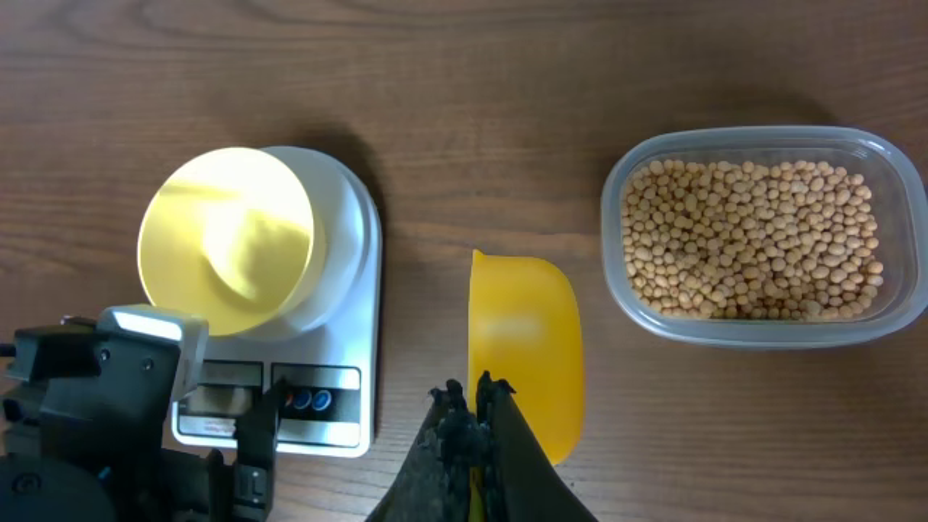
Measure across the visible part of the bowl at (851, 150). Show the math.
Physical size: about 12.1 cm
Opposite edges: (764, 126), (764, 347)
Apparent size = 347 - 126 = 221 px
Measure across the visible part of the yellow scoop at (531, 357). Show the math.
Physical size: about 2.8 cm
Opposite edges: (469, 357), (582, 357)
Apparent size = 582 - 469 = 113 px
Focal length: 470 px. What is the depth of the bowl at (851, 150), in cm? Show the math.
Depth = focal length * physical size / apparent size = 470 * 12.1 / 221 = 25.7 cm
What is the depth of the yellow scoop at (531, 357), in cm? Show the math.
Depth = focal length * physical size / apparent size = 470 * 2.8 / 113 = 11.6 cm
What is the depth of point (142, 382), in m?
0.207
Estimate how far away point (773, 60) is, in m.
0.340
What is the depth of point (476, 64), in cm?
37.5
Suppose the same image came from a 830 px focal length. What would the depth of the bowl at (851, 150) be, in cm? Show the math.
Depth = focal length * physical size / apparent size = 830 * 12.1 / 221 = 45.4 cm
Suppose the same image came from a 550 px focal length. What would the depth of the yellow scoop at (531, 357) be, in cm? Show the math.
Depth = focal length * physical size / apparent size = 550 * 2.8 / 113 = 13.6 cm
